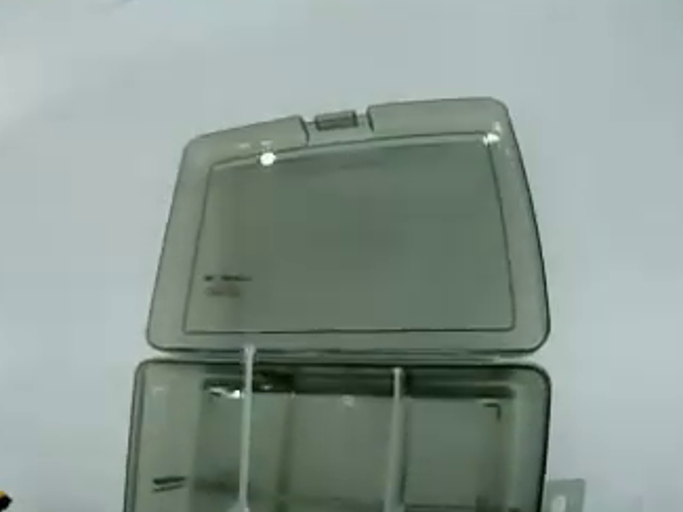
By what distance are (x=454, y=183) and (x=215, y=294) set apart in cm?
11.9

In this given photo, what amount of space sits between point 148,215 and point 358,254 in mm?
144

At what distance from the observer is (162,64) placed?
31.0cm

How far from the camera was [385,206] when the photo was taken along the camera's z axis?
0.20 metres

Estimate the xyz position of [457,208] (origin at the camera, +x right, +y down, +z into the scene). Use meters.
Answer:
(0.051, -0.021, 0.190)

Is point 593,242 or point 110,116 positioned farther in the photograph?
point 110,116

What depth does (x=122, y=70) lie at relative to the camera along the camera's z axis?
1.060ft

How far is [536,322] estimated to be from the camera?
150 millimetres

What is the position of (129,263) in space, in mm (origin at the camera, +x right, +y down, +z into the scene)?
(-127, 2, 247)

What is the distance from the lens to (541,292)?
0.503 ft

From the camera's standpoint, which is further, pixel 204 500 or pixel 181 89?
pixel 181 89

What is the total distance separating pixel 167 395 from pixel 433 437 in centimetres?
11.9

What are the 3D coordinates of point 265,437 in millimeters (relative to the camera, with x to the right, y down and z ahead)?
(-33, 84, 191)

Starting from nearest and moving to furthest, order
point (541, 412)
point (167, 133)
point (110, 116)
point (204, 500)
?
1. point (541, 412)
2. point (204, 500)
3. point (167, 133)
4. point (110, 116)

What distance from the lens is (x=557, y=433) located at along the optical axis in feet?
0.55

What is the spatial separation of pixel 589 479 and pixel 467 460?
6.0 centimetres

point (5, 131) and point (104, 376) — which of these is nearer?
point (104, 376)

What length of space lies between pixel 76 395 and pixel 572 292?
0.914ft

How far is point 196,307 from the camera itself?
19.0 centimetres

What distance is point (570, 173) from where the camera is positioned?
206mm

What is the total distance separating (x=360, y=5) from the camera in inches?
11.04

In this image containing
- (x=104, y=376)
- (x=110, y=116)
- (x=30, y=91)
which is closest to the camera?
(x=104, y=376)

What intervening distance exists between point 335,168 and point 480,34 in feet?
0.47
